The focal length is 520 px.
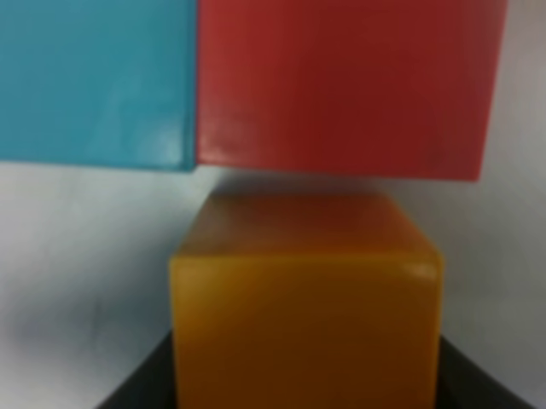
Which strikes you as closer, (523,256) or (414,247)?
(414,247)

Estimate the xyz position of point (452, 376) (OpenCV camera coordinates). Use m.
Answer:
(0.036, 0.035, 0.108)

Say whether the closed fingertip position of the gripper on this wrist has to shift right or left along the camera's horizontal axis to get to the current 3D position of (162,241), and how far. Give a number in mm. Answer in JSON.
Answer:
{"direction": "left", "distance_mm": 29}

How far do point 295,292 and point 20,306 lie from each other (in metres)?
0.076

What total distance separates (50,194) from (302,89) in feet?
0.225

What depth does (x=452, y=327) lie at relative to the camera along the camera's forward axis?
12.6 cm

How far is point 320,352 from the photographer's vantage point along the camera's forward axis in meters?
0.091

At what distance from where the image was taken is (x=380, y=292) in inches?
3.41

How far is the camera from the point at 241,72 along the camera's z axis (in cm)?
8.3

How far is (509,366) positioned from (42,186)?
0.103 meters

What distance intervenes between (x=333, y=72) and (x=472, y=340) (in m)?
0.061

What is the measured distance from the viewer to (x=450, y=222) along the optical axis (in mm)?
120

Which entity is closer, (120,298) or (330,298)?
(330,298)

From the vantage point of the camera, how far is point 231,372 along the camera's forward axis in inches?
3.66

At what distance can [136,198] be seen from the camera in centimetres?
12.0

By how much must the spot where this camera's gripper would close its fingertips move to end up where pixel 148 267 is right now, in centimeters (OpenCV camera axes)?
(-3.2, -1.5, 0.3)

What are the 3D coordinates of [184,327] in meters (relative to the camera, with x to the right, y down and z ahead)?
(-0.016, 0.021, 0.090)

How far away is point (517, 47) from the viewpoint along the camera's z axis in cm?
11.2

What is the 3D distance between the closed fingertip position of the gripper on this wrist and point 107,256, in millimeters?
46

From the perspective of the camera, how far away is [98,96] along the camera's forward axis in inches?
3.22

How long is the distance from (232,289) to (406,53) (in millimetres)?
47

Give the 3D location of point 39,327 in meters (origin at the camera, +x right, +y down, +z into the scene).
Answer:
(-0.057, 0.030, 0.128)

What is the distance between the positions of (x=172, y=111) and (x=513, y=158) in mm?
78
